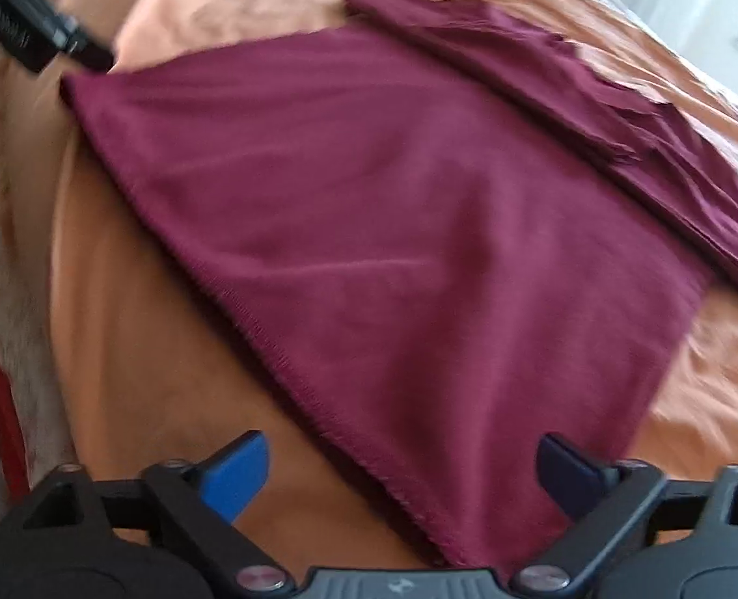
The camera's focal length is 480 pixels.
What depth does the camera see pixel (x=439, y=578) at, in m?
0.055 meters.
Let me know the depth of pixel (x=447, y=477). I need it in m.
0.172 meters.
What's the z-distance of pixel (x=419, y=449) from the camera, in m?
0.178 meters.
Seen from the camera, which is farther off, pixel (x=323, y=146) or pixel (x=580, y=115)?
Pixel (x=580, y=115).
